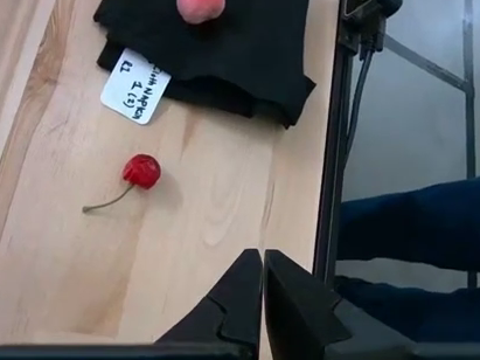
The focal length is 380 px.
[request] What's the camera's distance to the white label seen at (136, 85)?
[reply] 10.3 inches.
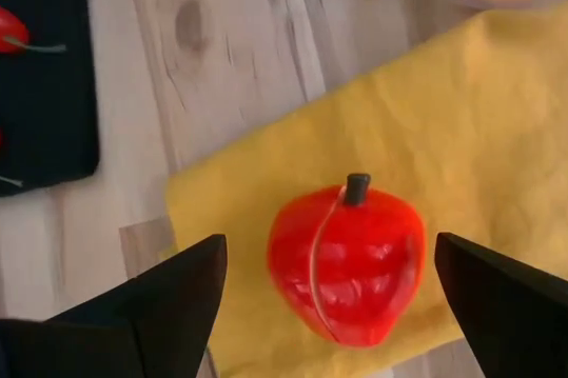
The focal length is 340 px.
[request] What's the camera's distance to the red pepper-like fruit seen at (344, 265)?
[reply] 4.4 inches.
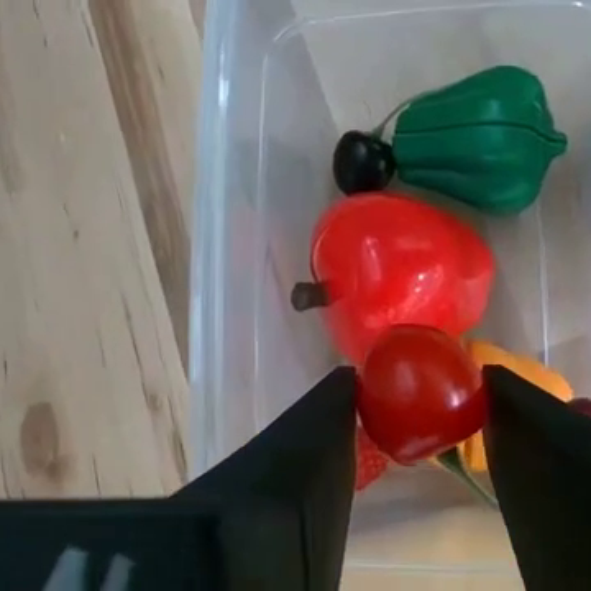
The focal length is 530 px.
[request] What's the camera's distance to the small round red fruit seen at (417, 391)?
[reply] 3.5 inches.
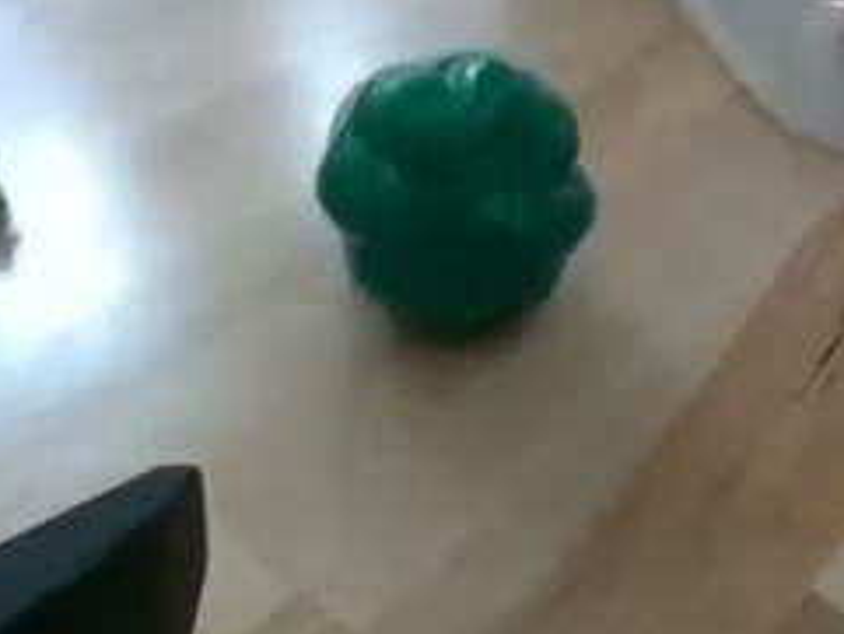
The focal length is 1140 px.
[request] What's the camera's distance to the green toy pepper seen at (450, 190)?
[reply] 7.3 inches.
